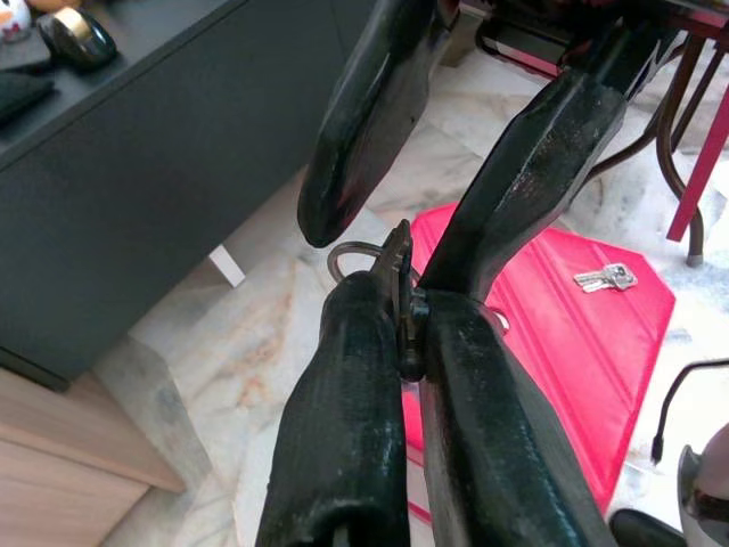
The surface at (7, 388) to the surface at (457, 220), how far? 72.7 centimetres.
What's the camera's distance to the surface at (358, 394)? 6.1 centimetres.
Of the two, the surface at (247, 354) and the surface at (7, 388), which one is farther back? The surface at (247, 354).
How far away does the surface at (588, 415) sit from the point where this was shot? 34.7 centimetres.
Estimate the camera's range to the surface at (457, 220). 10.1 centimetres.
